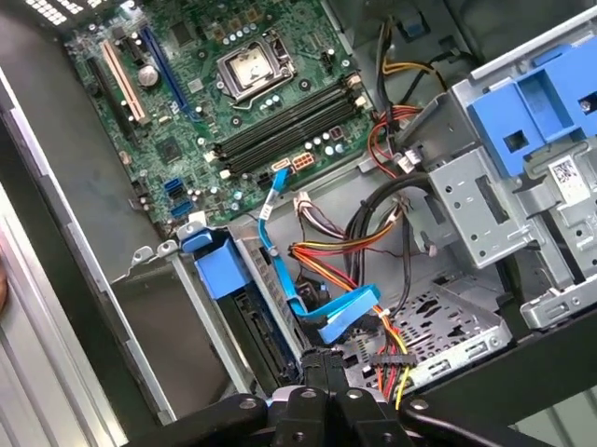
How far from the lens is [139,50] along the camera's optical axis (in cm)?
36.3

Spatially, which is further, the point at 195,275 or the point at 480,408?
the point at 195,275

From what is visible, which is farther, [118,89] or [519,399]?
[118,89]

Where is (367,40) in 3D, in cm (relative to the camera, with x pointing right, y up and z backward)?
(6.7, 18.3, -35.7)

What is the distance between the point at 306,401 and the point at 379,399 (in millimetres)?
24

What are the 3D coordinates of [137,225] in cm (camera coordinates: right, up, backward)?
(-14.6, 0.2, -33.3)

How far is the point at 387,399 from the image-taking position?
0.188 m

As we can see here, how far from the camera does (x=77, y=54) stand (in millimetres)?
368

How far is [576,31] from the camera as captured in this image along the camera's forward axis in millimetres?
198

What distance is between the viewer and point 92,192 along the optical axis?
29.4cm

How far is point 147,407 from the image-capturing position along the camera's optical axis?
20.5 cm

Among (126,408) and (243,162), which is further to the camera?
(243,162)

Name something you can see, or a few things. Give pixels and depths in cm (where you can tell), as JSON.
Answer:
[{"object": "blue flat cable", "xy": [347, 318]}, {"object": "blue-railed disk", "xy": [253, 318], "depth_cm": 22.3}, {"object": "green motherboard", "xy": [215, 112], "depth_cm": 36.1}]

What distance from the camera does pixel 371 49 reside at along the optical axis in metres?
0.360

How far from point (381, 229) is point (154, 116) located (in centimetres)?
24.7

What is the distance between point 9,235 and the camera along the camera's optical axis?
390 millimetres

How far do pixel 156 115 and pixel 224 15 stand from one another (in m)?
0.119

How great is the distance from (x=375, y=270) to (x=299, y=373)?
0.169 metres
